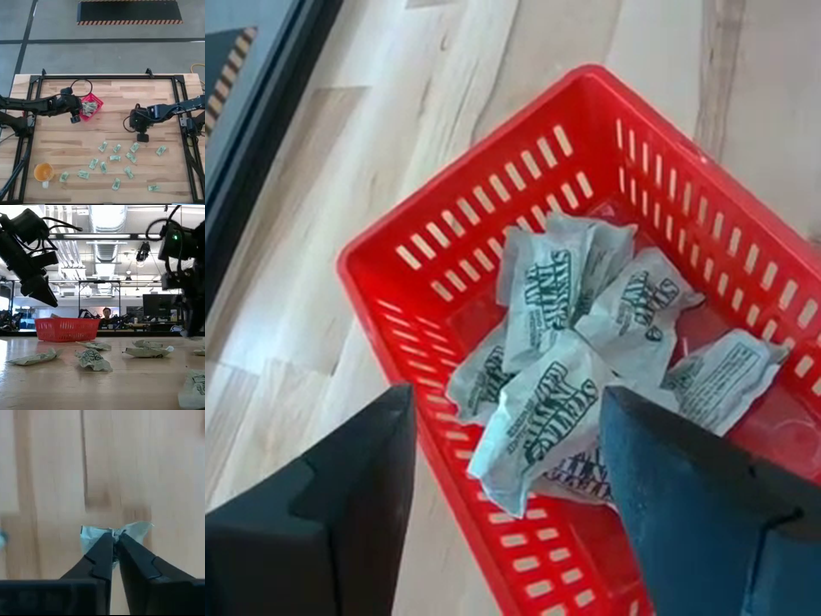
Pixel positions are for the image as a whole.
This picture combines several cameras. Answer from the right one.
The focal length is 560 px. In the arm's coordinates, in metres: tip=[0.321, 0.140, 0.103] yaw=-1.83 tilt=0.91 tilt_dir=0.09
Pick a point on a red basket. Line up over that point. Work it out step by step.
Red basket: pixel (423, 257)
Where the gripper would land: (563, 456)
Error right in the image ≈ -0.050 m
Error up in the image ≈ 0.082 m
Image right, in the arm's axes = (cos(yaw), sin(yaw)) = (cos(-1.83), sin(-1.83)) = (-0.256, -0.967)
Image up, in the arm's axes = (-sin(yaw), cos(yaw)) = (0.967, -0.256)
Move = error right × image right + error up × image up = -0.050 × (-0.256, -0.967) + 0.082 × (0.967, -0.256) = (0.092, 0.027) m
New position = tip + move = (0.321, 0.140) + (0.092, 0.027) = (0.413, 0.167) m
Distance to move = √(0.092² + 0.027²) = 0.096 m
Lined up before moving (within 0.02 m)? 0.096 ≥ 0.02, so no
